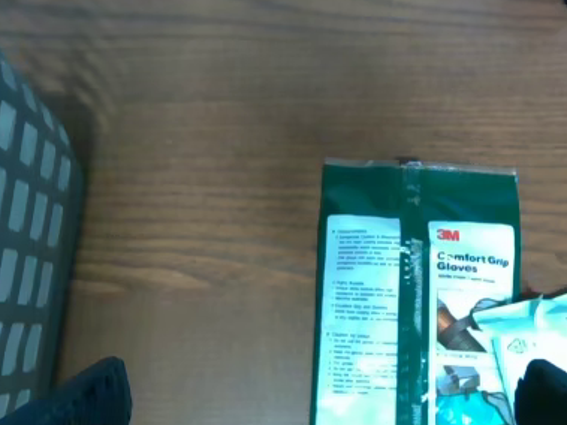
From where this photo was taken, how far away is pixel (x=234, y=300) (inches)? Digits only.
13.3
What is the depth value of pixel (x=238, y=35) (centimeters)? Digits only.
39.5
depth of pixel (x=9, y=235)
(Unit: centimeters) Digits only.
25.7
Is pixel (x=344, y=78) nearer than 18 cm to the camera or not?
No
